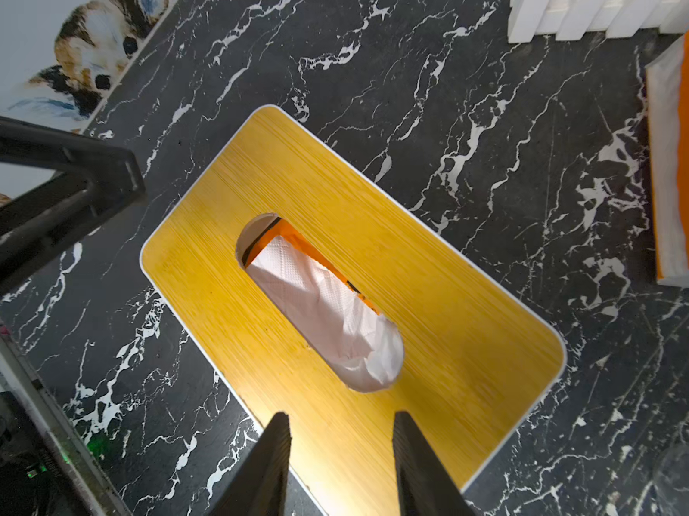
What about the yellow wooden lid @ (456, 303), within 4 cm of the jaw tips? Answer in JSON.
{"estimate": false}

